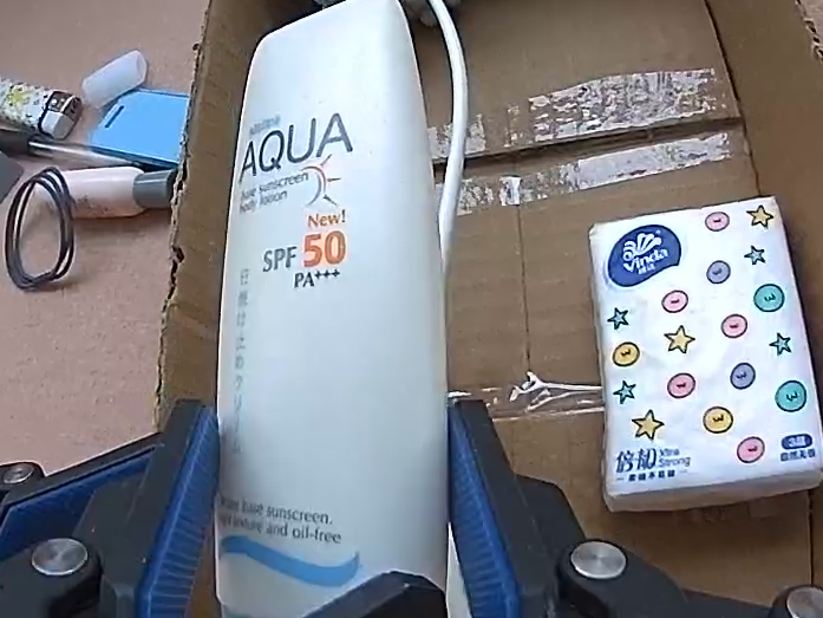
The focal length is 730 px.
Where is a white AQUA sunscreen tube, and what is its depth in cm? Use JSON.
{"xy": [332, 320], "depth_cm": 11.1}
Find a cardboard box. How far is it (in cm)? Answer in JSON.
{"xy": [647, 64], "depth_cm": 22.0}
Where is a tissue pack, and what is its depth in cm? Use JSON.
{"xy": [712, 411], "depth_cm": 14.6}
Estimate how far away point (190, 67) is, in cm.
31.9
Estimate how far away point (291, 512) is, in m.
0.107
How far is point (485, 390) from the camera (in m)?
0.205
